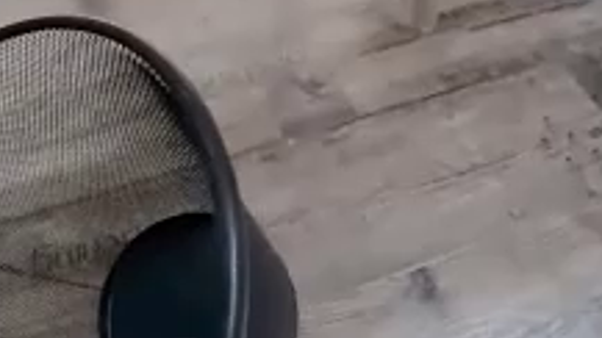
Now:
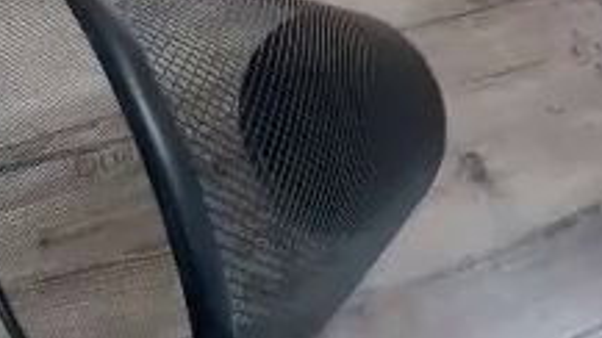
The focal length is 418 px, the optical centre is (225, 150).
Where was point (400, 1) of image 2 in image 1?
[367, 79]
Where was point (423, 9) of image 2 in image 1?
[390, 91]
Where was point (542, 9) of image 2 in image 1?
[516, 89]
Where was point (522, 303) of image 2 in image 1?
out of view
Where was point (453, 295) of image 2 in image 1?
out of view
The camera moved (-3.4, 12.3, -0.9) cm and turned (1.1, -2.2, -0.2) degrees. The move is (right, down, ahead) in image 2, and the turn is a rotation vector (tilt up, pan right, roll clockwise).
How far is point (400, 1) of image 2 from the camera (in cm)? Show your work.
Same point in image 1: (367, 79)
Lens distortion: too large to triangulate
Estimated depth ≈ 53.6 cm
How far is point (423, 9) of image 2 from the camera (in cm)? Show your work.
Same point in image 1: (390, 91)
Lens distortion: too large to triangulate
Estimated depth ≈ 51.9 cm
